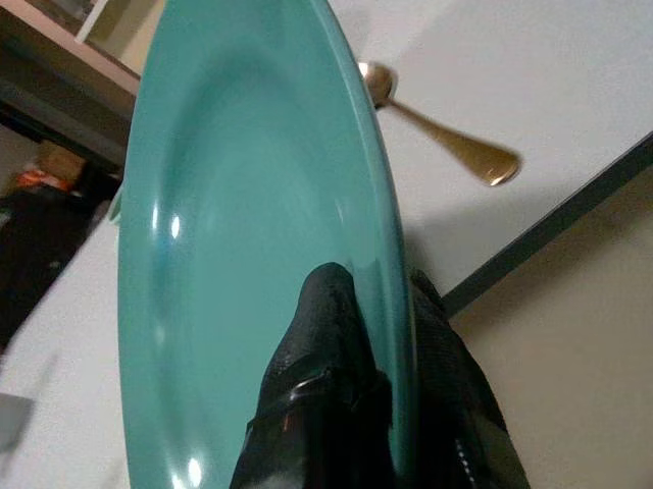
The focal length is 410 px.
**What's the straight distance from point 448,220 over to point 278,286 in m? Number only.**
0.099

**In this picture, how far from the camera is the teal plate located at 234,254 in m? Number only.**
0.165

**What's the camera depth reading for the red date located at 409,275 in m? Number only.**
not in view

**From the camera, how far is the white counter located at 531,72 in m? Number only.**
0.194

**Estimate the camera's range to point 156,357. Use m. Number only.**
0.210

